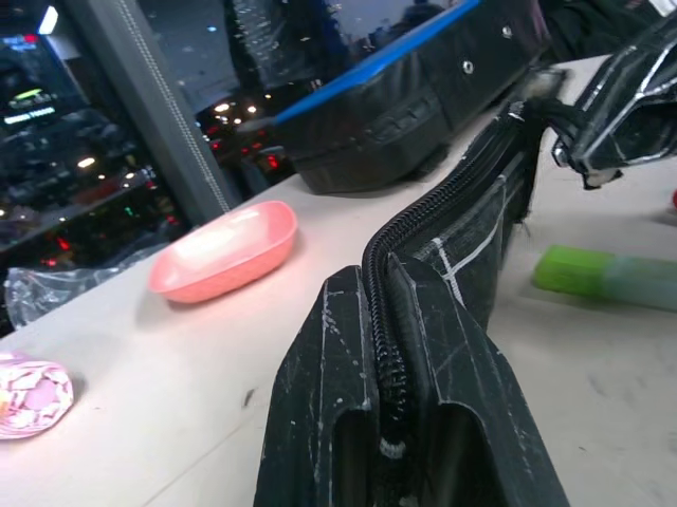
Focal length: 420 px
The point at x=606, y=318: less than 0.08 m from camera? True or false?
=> false
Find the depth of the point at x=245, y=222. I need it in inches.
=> 18.4 in
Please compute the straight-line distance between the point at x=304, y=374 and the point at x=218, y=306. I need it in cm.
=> 32.0 cm
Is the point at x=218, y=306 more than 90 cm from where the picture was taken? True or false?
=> false
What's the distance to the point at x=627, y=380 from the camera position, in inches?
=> 6.3 in
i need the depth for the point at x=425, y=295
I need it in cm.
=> 7.2 cm
